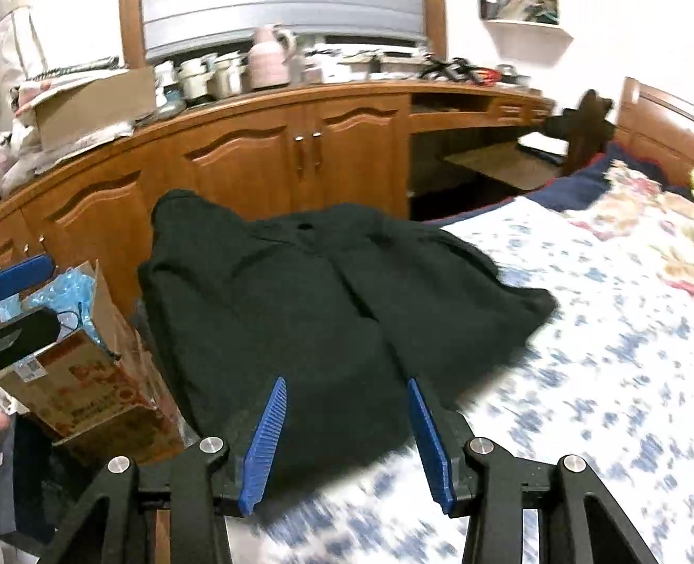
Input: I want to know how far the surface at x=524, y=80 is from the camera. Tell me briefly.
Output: Its depth is about 161 cm.
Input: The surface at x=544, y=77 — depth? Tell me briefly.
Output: The camera is 149 cm from the surface at x=544, y=77.
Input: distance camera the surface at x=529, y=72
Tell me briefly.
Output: Roughly 155 cm from the viewpoint.
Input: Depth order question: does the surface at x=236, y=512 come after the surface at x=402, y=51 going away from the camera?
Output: No.
